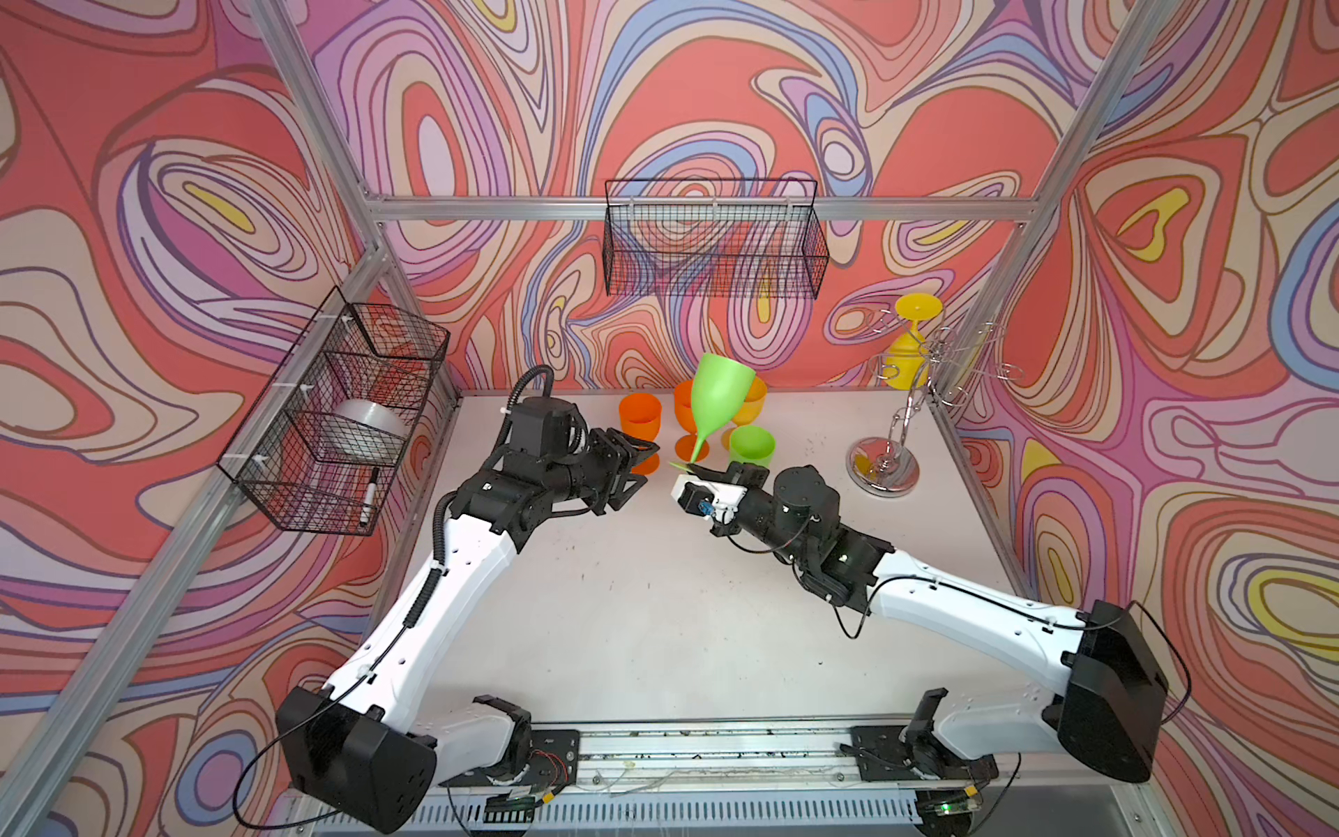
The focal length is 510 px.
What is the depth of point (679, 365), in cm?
123.3
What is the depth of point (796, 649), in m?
0.858
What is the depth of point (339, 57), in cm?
76.1
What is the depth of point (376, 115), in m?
0.822
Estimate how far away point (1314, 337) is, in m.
0.536
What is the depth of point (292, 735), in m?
0.383
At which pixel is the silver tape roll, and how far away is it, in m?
(358, 430), 0.710 m
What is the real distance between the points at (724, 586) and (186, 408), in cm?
79.3
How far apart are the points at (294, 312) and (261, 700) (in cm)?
54.3
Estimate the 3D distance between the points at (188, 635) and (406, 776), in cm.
38.3
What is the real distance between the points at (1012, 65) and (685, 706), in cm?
111.7
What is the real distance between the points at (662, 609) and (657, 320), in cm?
61.3
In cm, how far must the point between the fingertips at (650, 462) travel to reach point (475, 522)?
29.1
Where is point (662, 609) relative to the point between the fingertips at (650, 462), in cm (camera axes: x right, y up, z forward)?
1.5, -26.3, 15.9
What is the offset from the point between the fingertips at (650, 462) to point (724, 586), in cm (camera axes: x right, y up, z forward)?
12.5, -23.2, 18.8
